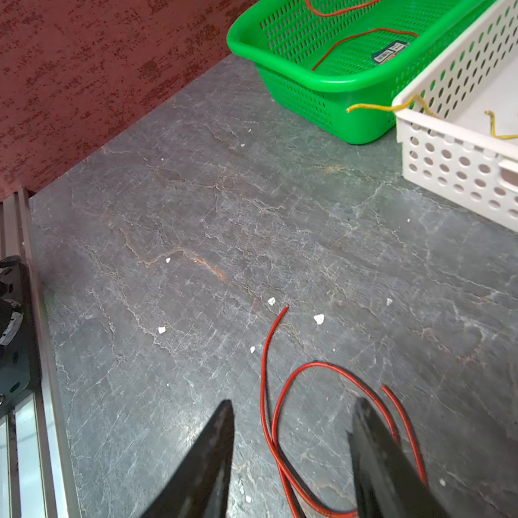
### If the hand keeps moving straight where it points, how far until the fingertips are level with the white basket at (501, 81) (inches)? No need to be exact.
12

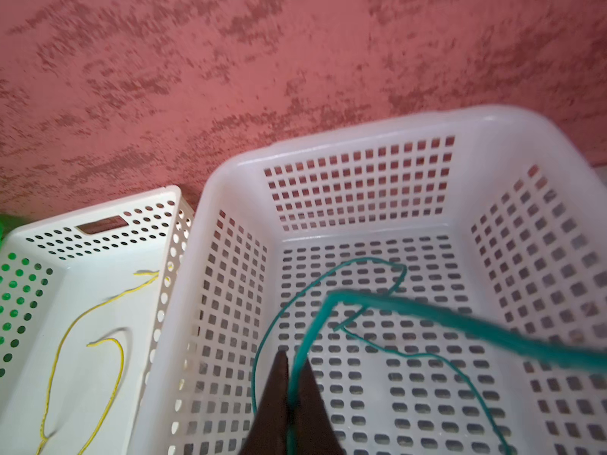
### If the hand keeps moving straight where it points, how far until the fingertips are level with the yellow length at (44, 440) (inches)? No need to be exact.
3

